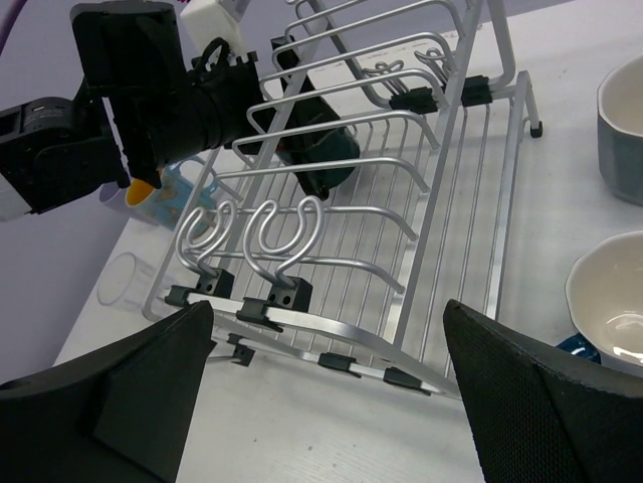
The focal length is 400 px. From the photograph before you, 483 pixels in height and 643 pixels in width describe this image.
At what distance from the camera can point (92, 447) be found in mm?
74

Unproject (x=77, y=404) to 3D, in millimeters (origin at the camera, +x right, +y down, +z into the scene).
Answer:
(-45, 28, 70)

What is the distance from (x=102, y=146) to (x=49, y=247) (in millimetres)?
595

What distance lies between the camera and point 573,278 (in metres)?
0.244

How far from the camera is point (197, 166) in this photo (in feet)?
2.508

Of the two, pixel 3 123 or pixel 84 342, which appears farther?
pixel 84 342

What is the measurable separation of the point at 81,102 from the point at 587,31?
0.527 m

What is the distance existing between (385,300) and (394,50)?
410 mm

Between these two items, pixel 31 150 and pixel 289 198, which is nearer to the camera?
pixel 31 150

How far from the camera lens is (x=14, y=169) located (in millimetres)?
259

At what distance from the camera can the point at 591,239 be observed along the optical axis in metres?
0.352

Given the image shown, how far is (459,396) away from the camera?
10.88 inches

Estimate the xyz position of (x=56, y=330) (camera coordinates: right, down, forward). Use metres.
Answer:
(-0.529, 0.160, 0.758)

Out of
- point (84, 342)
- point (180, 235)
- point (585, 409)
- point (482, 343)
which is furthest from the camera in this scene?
point (84, 342)

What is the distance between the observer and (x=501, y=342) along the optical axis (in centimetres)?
9.7

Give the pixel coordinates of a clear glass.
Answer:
[126, 282]

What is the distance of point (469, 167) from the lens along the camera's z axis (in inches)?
17.70

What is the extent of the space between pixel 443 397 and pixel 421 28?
54.4 centimetres
